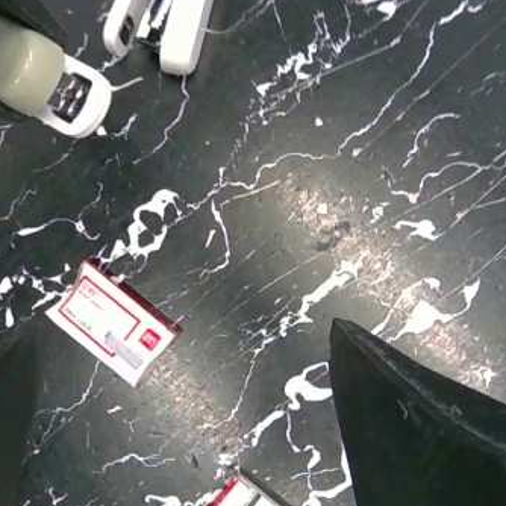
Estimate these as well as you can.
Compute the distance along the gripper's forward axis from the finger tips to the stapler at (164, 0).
23.6 cm
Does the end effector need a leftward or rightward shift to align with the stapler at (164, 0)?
Left
